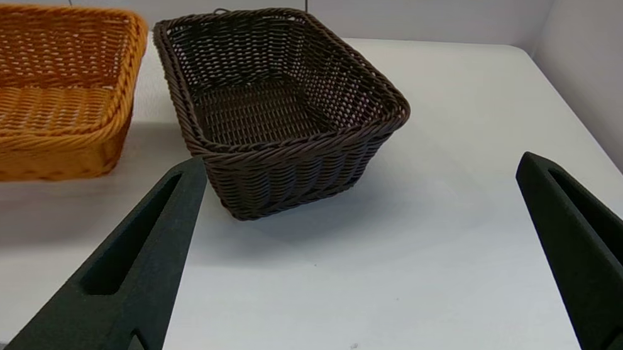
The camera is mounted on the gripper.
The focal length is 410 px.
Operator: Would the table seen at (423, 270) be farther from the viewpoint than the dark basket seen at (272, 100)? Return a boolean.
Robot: False
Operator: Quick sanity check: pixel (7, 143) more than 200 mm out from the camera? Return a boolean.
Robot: True
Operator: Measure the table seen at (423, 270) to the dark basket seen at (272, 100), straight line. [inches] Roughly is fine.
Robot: Around 12 in, point to point.
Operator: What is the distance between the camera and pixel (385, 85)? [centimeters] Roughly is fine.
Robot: It's 40 cm away.
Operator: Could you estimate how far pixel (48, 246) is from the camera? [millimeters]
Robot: Depth: 353 mm.
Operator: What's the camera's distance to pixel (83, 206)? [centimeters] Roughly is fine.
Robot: It's roughly 39 cm from the lens.
